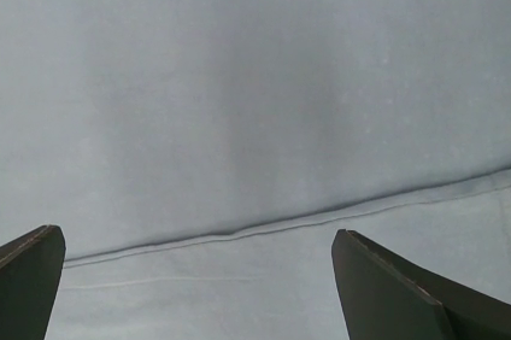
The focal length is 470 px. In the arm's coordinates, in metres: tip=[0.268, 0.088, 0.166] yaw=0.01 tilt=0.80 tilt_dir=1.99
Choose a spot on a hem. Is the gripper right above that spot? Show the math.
Hem: pixel (298, 223)
Going straight down, the gripper lands at: (291, 176)
Error right in the picture: about 0.005 m
Error up in the picture: about -0.029 m
Picture right, in the arm's axes = (cos(yaw), sin(yaw)) = (cos(0.01), sin(0.01)) = (1.000, 0.010)
Picture up, in the arm's axes = (-sin(yaw), cos(yaw)) = (-0.010, 1.000)
Move = error right * picture right + error up * picture up = 0.005 * (1.000, 0.010) + (-0.029) * (-0.010, 1.000) = (0.005, -0.029) m
Goal = tip + move = (0.268, 0.088) + (0.005, -0.029) = (0.273, 0.059) m
Distance to move = sqrt(0.005^2 + (-0.029)^2) = 0.029 m
Lined up (within 0.02 m)? 0.029 >= 0.02, so no
